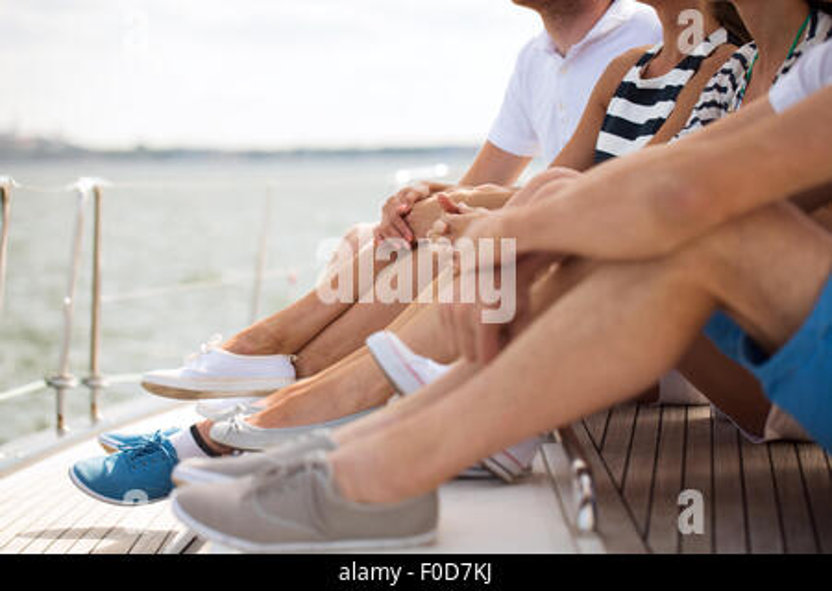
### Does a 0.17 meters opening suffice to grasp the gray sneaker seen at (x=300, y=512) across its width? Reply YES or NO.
YES.

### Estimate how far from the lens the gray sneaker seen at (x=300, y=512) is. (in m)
1.67

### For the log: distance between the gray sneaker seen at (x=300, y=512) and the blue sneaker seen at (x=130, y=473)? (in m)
0.47

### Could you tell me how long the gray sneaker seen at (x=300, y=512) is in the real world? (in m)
0.29

